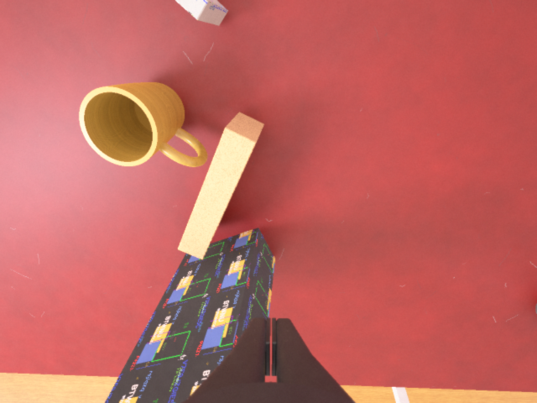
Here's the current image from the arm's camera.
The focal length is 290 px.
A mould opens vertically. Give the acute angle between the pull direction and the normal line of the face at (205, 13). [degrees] 89°
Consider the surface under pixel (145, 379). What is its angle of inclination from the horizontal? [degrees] 90°
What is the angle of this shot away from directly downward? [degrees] 28°
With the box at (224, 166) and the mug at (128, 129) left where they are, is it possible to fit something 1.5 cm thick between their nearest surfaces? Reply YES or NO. NO
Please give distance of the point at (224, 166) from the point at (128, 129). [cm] 12.3 cm
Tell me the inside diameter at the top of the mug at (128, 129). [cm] 6.2 cm
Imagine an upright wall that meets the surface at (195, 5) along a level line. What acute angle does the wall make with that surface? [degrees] 90°
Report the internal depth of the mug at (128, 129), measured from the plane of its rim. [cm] 8.1 cm
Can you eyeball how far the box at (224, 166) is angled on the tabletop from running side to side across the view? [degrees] 65°
